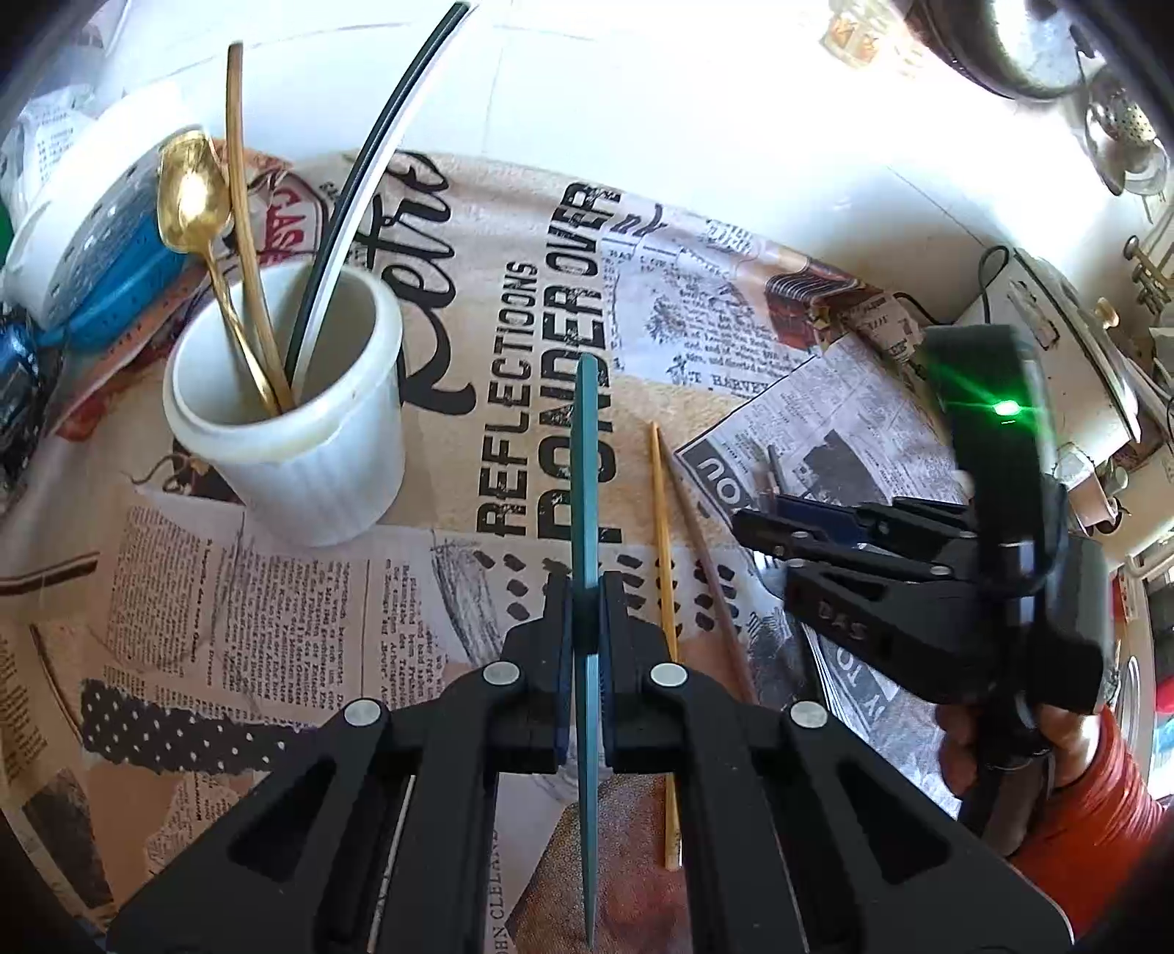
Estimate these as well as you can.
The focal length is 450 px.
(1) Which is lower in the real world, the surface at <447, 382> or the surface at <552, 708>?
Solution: surface at <447, 382>
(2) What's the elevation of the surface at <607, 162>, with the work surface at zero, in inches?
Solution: 2.7
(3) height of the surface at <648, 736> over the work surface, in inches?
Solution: 4.7
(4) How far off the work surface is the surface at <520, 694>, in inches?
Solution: 4.3
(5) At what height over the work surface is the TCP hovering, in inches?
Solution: 2.7
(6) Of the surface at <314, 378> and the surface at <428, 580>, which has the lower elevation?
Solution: surface at <428, 580>
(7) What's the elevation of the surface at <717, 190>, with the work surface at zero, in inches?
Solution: 2.8
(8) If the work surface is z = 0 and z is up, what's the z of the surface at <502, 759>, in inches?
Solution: 4.4
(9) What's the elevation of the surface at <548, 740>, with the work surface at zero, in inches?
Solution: 4.5
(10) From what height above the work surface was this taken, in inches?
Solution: 7.7
